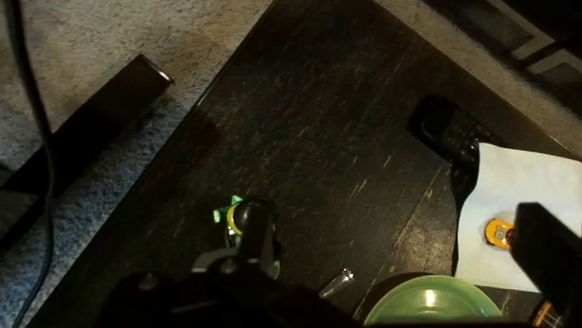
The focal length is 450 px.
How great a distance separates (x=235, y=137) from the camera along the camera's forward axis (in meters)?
0.479

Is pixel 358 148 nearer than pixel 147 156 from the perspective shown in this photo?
Yes

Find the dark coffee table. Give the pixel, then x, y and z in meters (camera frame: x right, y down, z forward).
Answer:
(306, 97), at (0.018, -0.073, 0.497)

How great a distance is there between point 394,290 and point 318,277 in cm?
8.1

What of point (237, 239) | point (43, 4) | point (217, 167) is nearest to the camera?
point (237, 239)

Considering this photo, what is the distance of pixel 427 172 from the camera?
51.0cm

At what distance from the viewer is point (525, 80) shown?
0.989 meters

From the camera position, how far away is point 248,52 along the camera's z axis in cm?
49.2

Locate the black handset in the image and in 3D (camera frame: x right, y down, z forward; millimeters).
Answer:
(438,122), at (165, -47, 498)

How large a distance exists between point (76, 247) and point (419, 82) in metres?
0.660

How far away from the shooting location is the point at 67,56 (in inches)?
33.27

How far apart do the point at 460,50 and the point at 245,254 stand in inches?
38.20

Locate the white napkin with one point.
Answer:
(534, 183)

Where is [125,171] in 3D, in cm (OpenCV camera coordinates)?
(-30.4, 1.4, 84.2)

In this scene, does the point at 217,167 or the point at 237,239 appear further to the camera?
the point at 217,167

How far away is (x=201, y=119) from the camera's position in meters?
0.475

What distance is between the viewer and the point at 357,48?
514 millimetres

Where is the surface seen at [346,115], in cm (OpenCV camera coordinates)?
(6.3, -5.4, 50.3)

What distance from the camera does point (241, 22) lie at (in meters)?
0.902

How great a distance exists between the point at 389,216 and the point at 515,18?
605 millimetres
